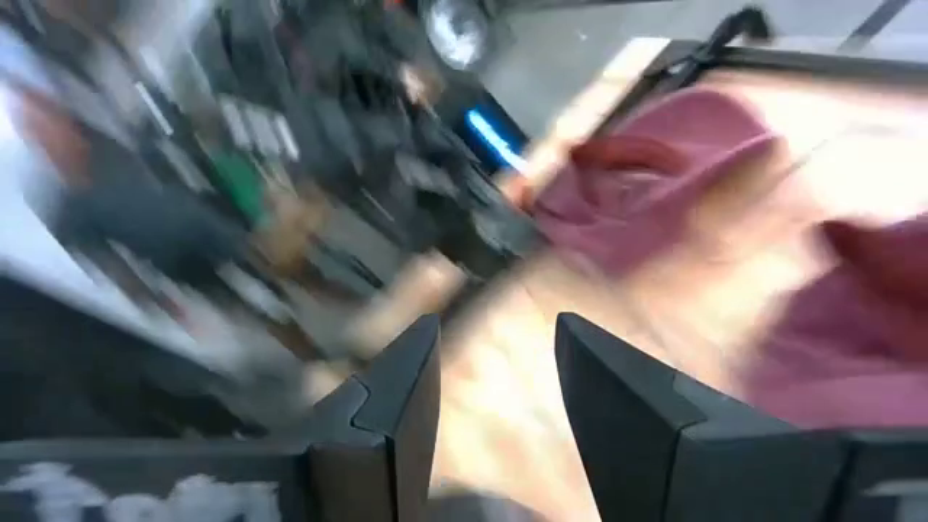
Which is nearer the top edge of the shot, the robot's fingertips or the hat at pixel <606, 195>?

The hat at pixel <606, 195> is closer to the top edge than the robot's fingertips.

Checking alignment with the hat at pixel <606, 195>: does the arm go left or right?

Right, that's it.

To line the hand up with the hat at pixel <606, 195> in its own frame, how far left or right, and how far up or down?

Move the gripper 149mm to the right and 60mm down.

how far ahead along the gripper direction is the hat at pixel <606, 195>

Close to 416mm.

